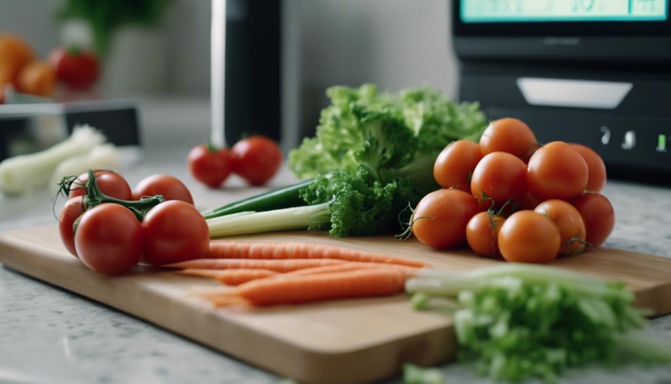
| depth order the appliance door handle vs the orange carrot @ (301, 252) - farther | the appliance door handle |
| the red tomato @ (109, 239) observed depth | 96.7 cm |
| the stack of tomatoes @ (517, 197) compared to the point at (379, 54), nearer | the stack of tomatoes @ (517, 197) |
